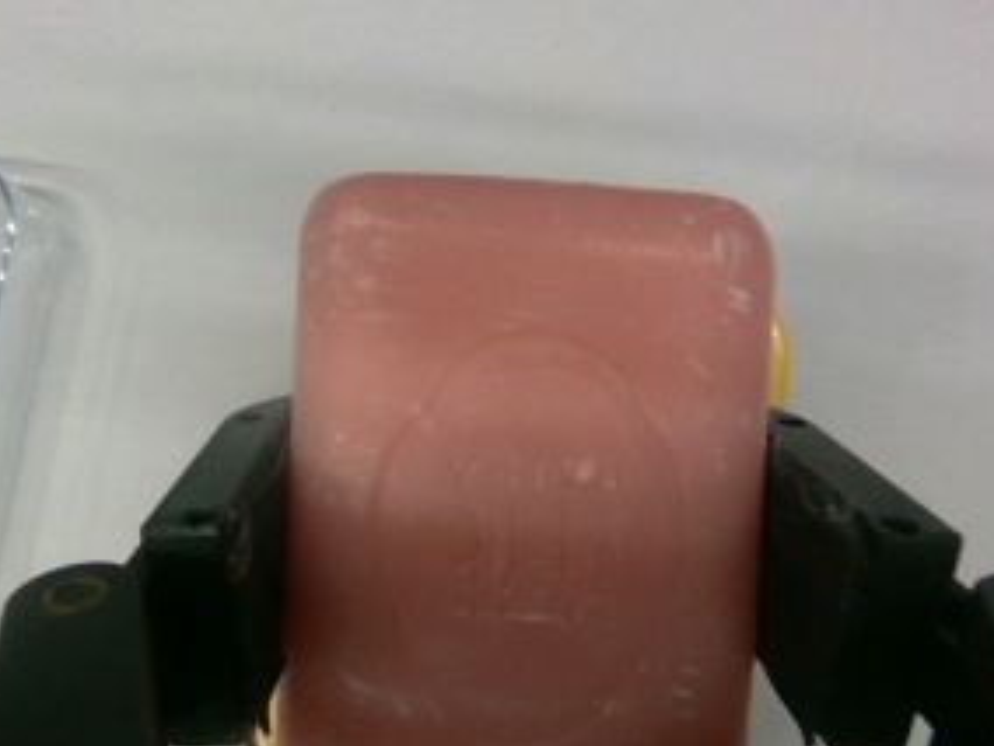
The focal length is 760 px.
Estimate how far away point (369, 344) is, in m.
0.072
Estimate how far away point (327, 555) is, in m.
0.074
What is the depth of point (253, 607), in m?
0.069
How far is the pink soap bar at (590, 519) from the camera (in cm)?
7.5
